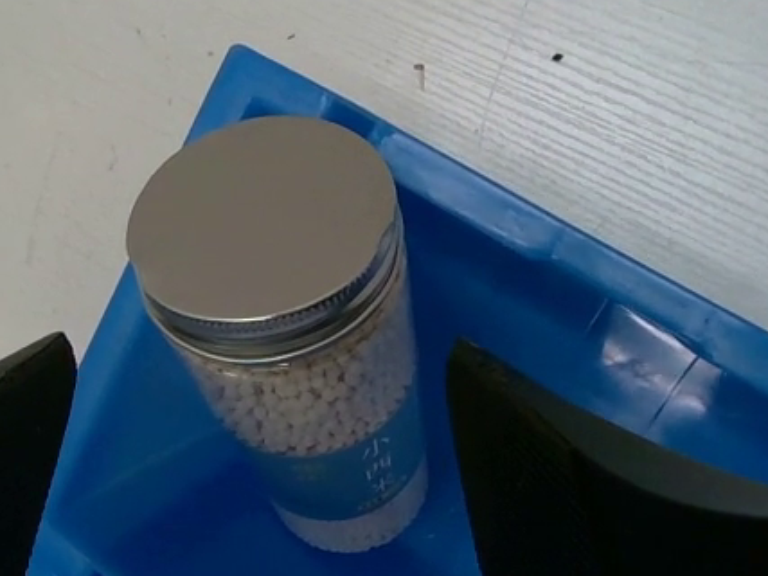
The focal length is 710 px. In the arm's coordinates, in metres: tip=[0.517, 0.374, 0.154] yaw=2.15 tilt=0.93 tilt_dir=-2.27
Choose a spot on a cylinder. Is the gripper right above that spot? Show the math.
Cylinder: pixel (270, 260)
Where the gripper would land: (258, 350)
Offset right in the image ≈ 0.007 m
Offset up in the image ≈ 0.019 m
Image right, in the arm's axes = (cos(yaw), sin(yaw)) = (cos(2.15), sin(2.15)) = (-0.547, 0.837)
Image up, in the arm's axes = (-sin(yaw), cos(yaw)) = (-0.837, -0.547)
Move = offset right * image right + offset up * image up = 0.007 * (-0.547, 0.837) + 0.019 * (-0.837, -0.547) = (-0.020, -0.005) m
Goal = tip + move = (0.517, 0.374) + (-0.020, -0.005) = (0.497, 0.369) m
Length of the move = sqrt((-0.020)^2 + (-0.005)^2) = 0.021 m
Lined up (within 0.02 m)? 0.021 >= 0.02, so no
